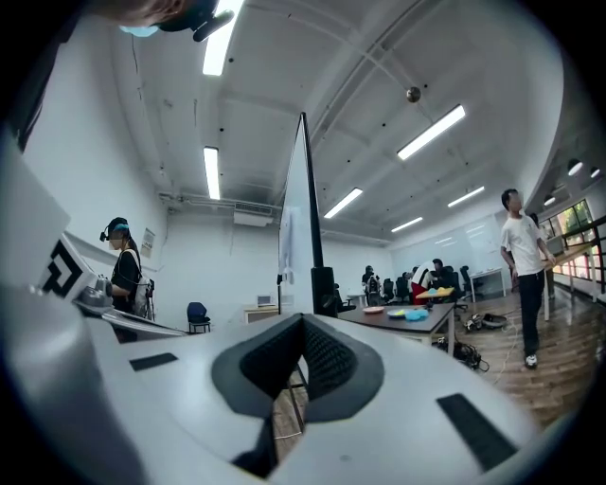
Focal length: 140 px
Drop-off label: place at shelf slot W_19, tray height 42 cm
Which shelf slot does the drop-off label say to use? The label says to use shelf slot W_19.
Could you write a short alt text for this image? Fisheye view past a gripper into a bright room where several people stand or work near tables and chairs.
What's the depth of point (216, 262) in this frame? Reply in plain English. 3.03m or so.
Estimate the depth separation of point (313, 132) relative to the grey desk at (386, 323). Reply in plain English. Something like 0.76m.
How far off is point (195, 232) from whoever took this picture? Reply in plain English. I'd estimate 2.98m.
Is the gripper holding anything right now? No, nothing appears to be held between the dark gripper pads.
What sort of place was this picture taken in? It looks like a large indoor workspace or lab with white walls, long ceiling lights and a wood-look floor.
